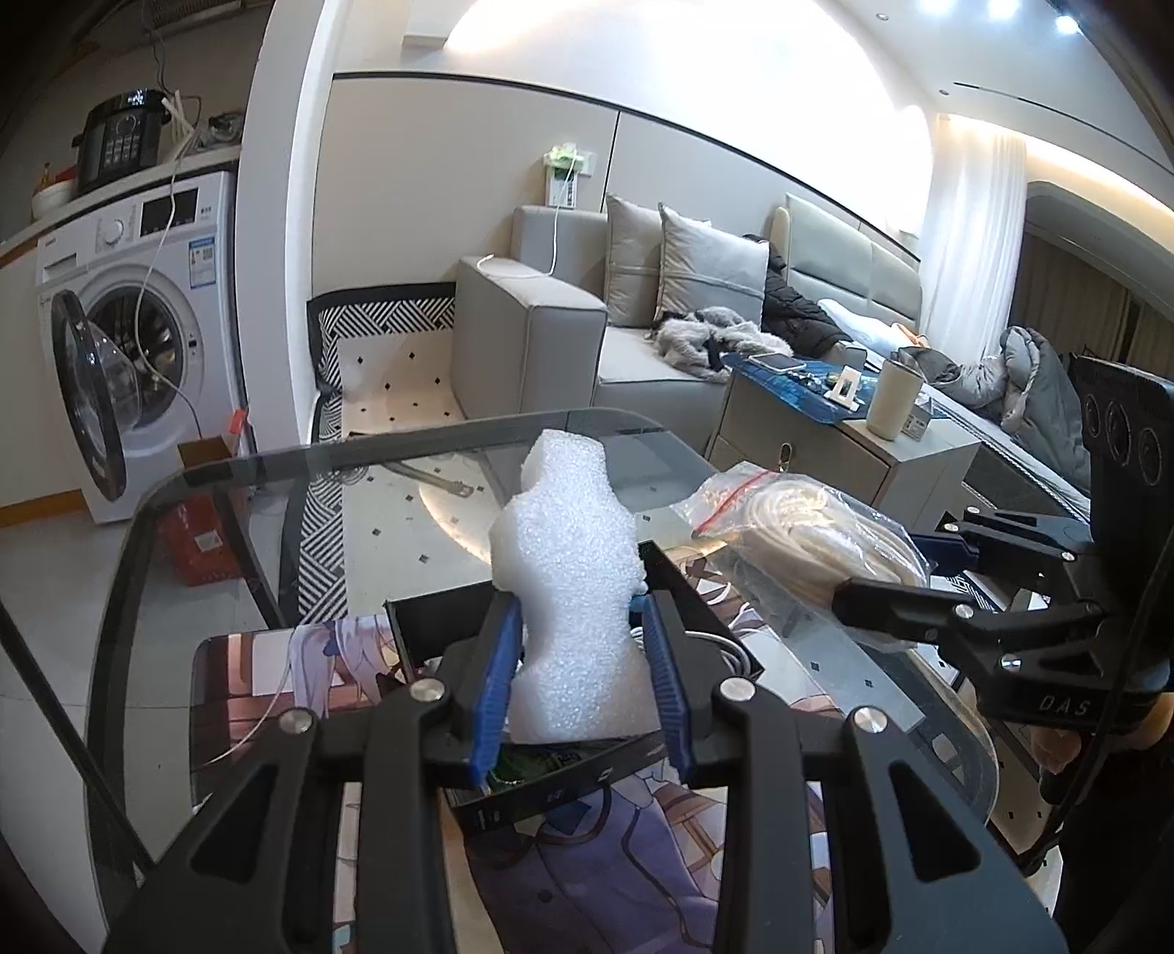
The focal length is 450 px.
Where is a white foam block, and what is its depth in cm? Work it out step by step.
Location: (564, 555)
Edge pixels: (507, 590), (643, 577)
Size in pixels = √((643 − 507)² + (590 − 577)²) = 137 px
Real size ≈ 3.8 cm
Depth = focal length × real size / size in pixels = 450 × 3.8 / 137 = 12.5 cm
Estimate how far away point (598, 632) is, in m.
0.110
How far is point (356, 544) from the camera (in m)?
0.367
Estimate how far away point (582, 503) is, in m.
0.130
